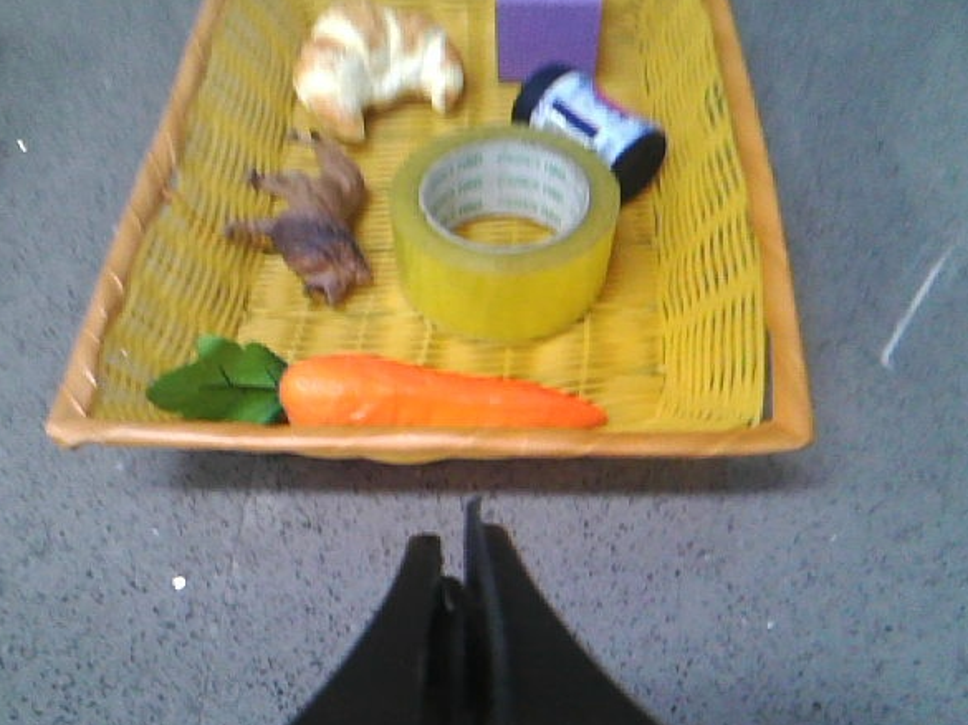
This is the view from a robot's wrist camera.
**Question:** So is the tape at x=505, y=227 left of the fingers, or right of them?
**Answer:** Right

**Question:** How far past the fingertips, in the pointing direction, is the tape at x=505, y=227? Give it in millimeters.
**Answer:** About 349 mm

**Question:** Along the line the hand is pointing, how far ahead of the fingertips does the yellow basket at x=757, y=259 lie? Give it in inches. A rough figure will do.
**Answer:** About 10 in

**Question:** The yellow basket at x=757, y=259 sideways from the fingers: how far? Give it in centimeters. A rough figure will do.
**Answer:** 13 cm to the right

